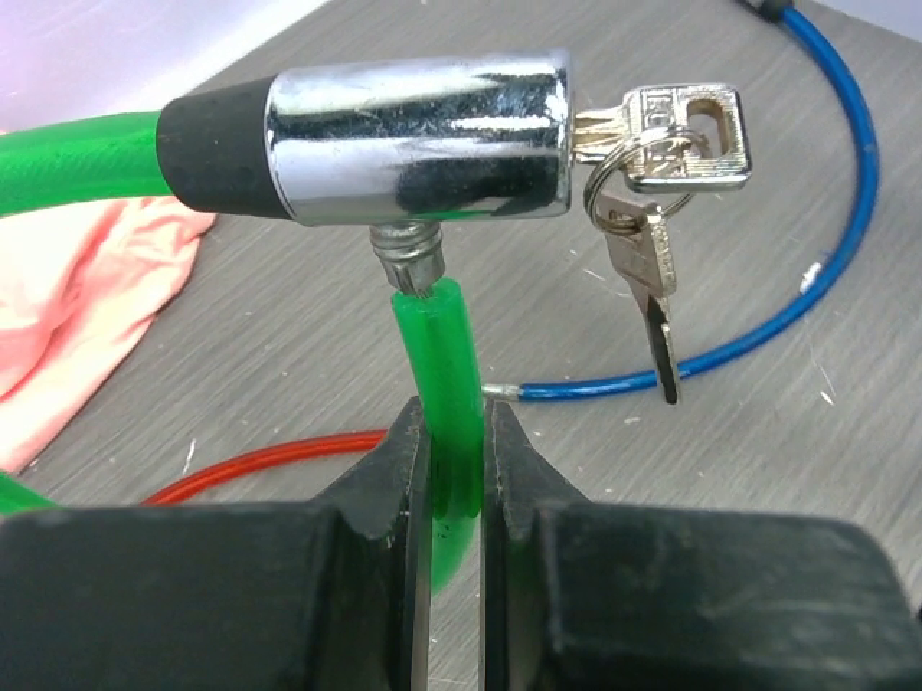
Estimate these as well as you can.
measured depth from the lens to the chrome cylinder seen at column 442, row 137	7 centimetres
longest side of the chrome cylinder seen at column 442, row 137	4 centimetres
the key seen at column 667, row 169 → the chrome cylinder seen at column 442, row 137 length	3 centimetres
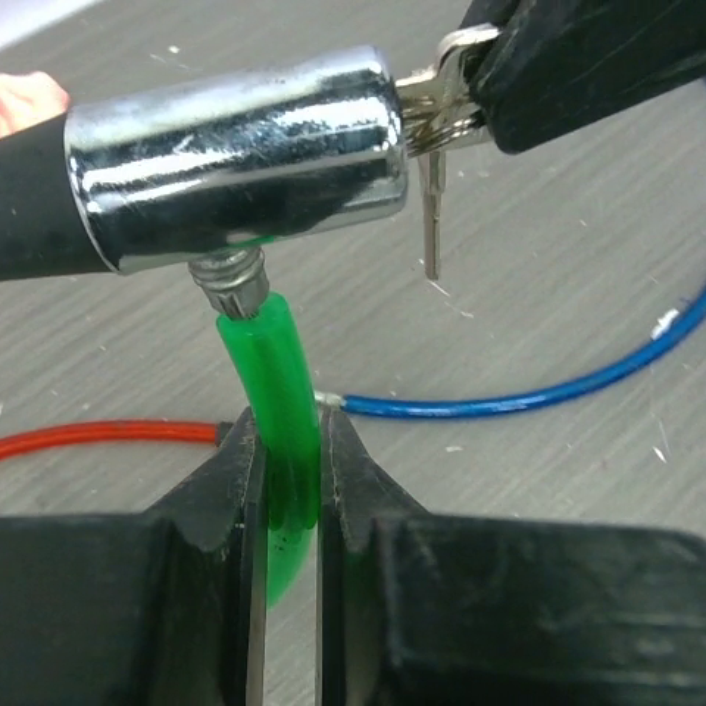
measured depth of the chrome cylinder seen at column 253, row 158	7 centimetres
